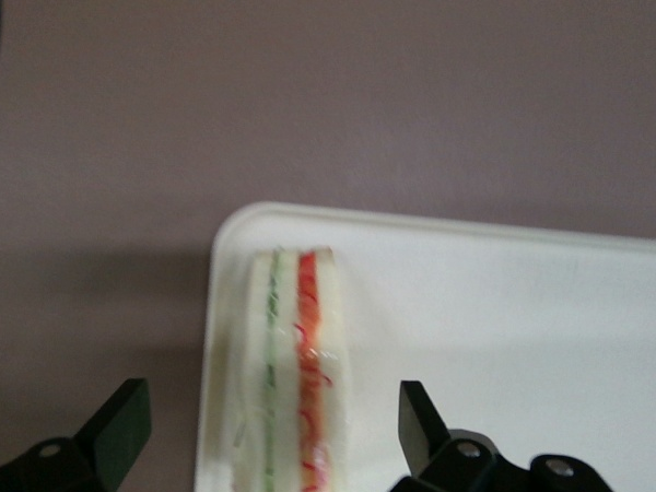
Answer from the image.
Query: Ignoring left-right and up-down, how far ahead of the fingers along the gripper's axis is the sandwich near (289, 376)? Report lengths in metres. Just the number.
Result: 0.038
